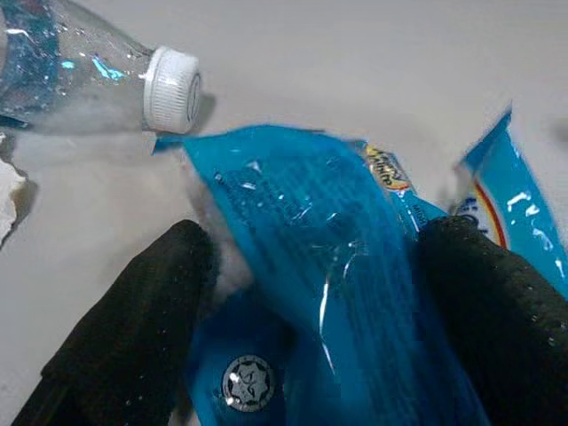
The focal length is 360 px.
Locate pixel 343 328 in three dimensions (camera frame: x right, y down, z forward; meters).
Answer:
(0.012, 0.025, 0.077)

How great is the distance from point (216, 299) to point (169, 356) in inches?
0.98

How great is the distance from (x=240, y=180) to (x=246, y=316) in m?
0.03

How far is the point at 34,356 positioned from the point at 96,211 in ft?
0.15

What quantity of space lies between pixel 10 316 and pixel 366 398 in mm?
96

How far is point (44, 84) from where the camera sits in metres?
0.12

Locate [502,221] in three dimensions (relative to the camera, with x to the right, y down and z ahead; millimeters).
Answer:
(71, 2, 116)

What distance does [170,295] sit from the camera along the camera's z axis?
72 mm

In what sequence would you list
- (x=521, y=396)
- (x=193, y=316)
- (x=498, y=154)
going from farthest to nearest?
(x=498, y=154), (x=193, y=316), (x=521, y=396)

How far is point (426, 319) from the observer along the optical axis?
3.21 inches

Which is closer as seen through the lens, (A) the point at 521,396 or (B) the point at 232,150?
(A) the point at 521,396

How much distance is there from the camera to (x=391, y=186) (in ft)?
0.35

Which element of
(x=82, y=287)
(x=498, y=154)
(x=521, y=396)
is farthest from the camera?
(x=498, y=154)

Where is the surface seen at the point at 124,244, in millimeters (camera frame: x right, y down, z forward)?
(-51, 10, 112)

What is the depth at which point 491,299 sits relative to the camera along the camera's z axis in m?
0.07

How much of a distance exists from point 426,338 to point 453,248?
0.070ft

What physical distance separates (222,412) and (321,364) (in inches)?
1.12

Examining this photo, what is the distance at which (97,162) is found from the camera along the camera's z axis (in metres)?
0.13

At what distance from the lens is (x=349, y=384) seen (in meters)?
0.07

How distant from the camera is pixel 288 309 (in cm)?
8.0

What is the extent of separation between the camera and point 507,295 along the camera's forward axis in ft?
0.21

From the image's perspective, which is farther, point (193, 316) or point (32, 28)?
point (32, 28)
